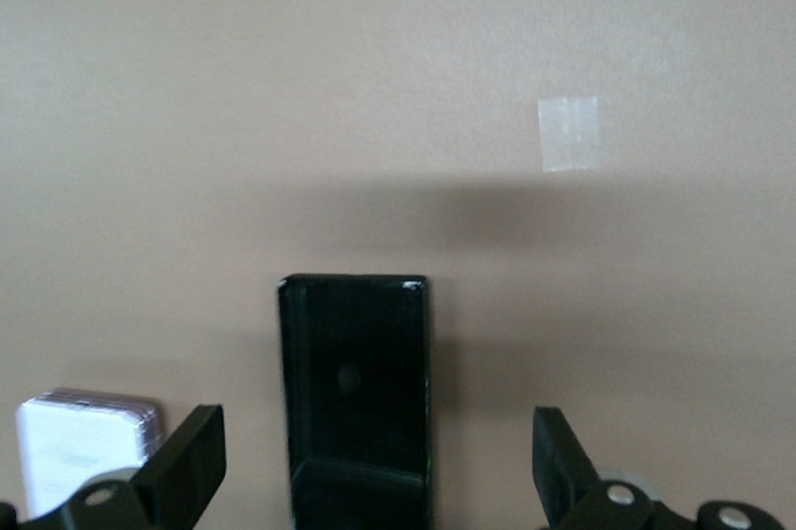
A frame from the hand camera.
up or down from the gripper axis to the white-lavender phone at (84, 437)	down
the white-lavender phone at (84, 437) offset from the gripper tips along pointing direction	107 mm
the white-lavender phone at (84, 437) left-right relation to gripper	left
